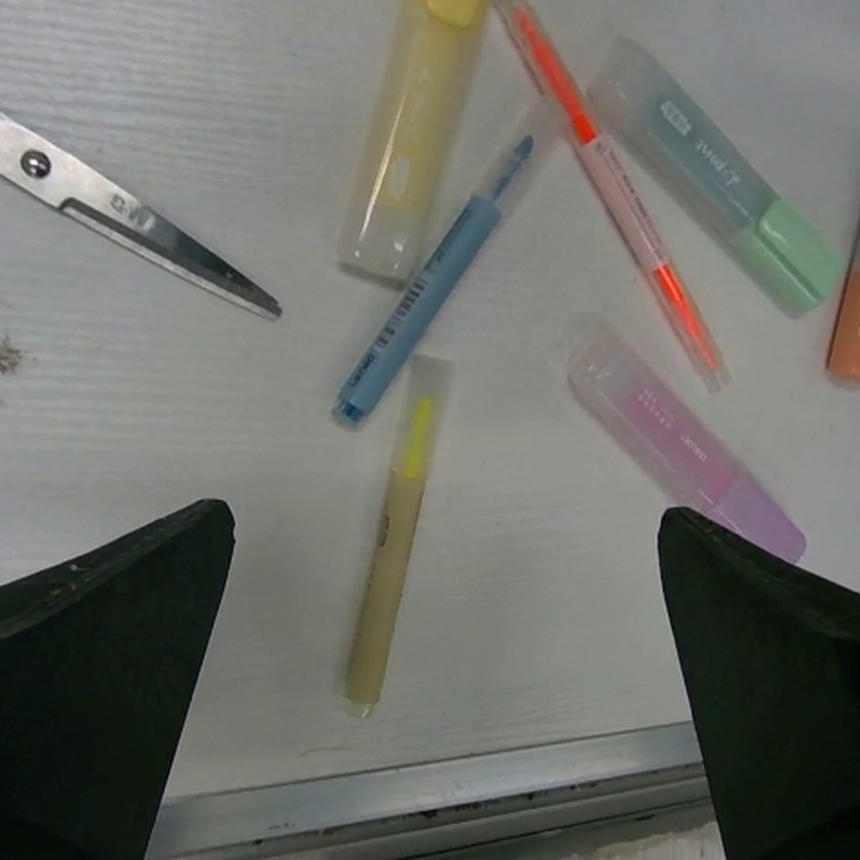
gripper advance to level with the pink-purple marker: 2.9 in
gripper advance to level with the yellow pen: 1.2 in
required lateral move for the yellow pen: left
left or right the pink-purple marker: right
